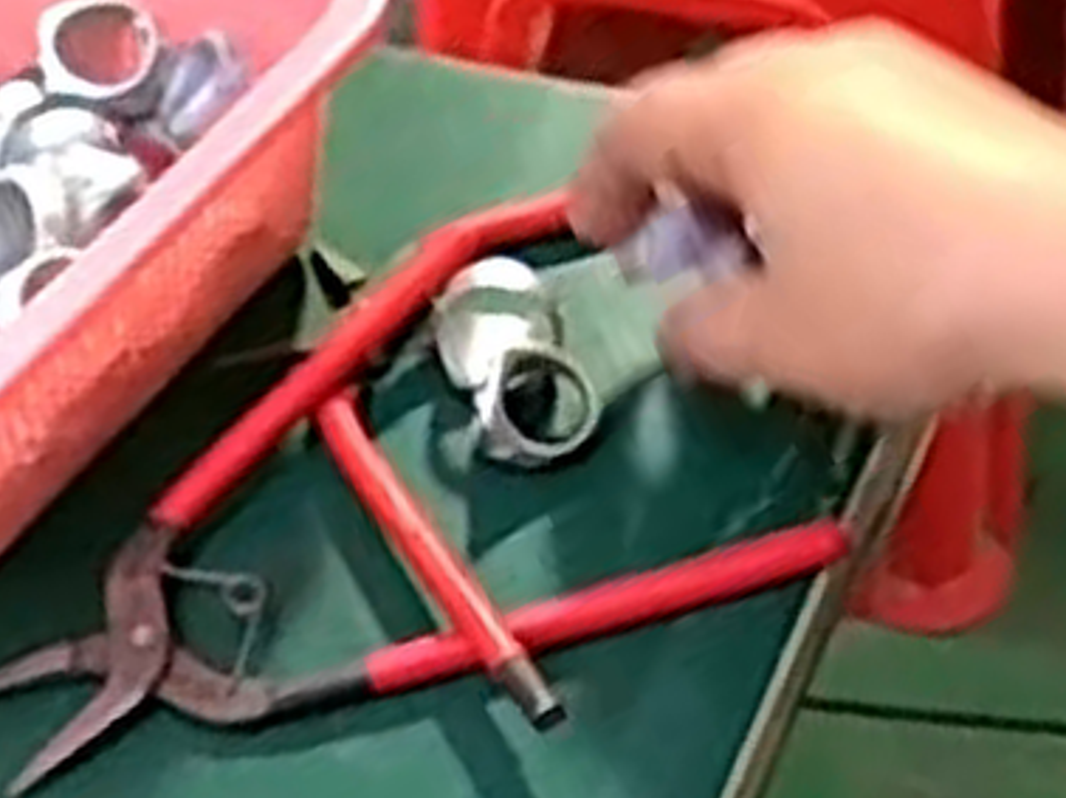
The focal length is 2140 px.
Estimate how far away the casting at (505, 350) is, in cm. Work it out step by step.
Endpoints: (467, 267), (556, 464)
Real size ≈ 4.6 cm
Size in the image = √((556 − 467)² + (464 − 267)²) = 216 px
Depth = focal length × real size ÷ size in the image = 2140 × 4.6 ÷ 216 = 45.6 cm
